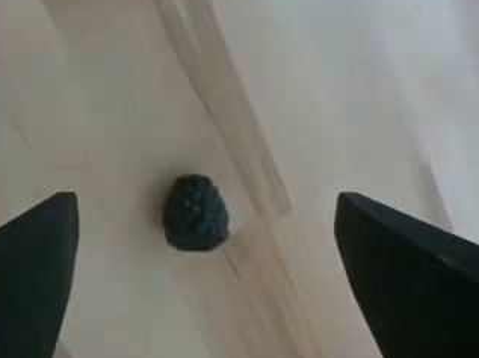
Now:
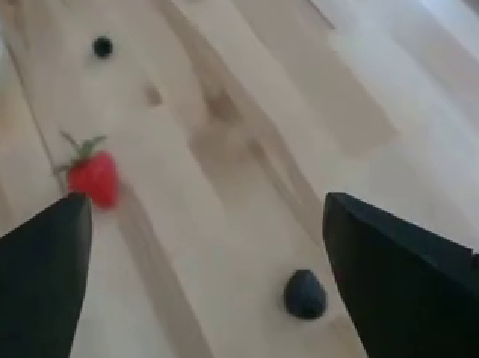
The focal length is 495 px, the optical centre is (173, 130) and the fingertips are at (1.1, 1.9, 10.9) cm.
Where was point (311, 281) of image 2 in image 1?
[209, 195]
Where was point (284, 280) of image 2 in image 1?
[166, 185]
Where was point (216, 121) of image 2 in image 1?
out of view
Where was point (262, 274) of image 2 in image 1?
[132, 174]
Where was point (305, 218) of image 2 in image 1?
[206, 86]
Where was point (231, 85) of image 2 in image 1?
out of view
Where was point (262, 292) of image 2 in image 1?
[130, 205]
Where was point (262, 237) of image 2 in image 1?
[136, 116]
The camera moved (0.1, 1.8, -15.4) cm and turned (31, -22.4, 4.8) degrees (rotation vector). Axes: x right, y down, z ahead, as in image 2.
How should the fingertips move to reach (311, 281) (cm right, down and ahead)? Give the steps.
Same point in image 1: (209, 195)
Lens distortion: small
Corrected for the turn = (209, 195) rotated by (-31, 22.4, -4.8) degrees = (493, 548)
Disparity in y = 548 − 281 = 267 px
Pixels from centre = 548 − 130 = 418 px
Depth = (focal length × move down − pixels from centre × move ahead) ÷ disparity = (495 × 1.8 − 418 × (-15.4)) ÷ 267 = (891 − (-6437.2)) ÷ 267 = 7328.2 ÷ 267 = 27.4 cm
Right of the camera = (x − centre x) × depth ÷ focal length = (311 − 173) × 27.4 ÷ 495 = 7.6 cm
Down from the camera = (y − centre y) × depth ÷ focal length = (281 − 130) × 27.4 ÷ 495 = 8.4 cm
From the fingertips = (right, down, depth) − fingertips = (7.6, 8.4, 27.4) − (1.1, 1.9, 10.9) = (6.5, 6.5, 16.5) cm
Would the fingertips close on that exact spot? no
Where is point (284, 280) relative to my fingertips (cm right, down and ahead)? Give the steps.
Same point in image 1: (166, 185)
Lens distortion: small
Corrected for the turn = (166, 185) rotated by (-31, 22.4, -4.8) degrees = (422, 524)
Disparity in y = 524 − 280 = 244 px
Pixels from centre = 524 − 130 = 394 px
Depth = (focal length × move down − pixels from centre × move ahead) ÷ disparity = (495 × 1.8 − 394 × (-15.4)) ÷ 244 = (891 − (-6067.6)) ÷ 244 = 6958.6 ÷ 244 = 28.5 cm
Right of the camera = (x − centre x) × depth ÷ focal length = (284 − 173) × 28.5 ÷ 495 = 6.4 cm
Down from the camera = (y − centre y) × depth ÷ focal length = (280 − 130) × 28.5 ÷ 495 = 8.6 cm
From the fingertips = (right, down, depth) − fingertips = (6.4, 8.6, 28.5) − (1.1, 1.9, 10.9) = (5.3, 6.7, 17.6) cm
Would the fingertips close on that exact spot? no
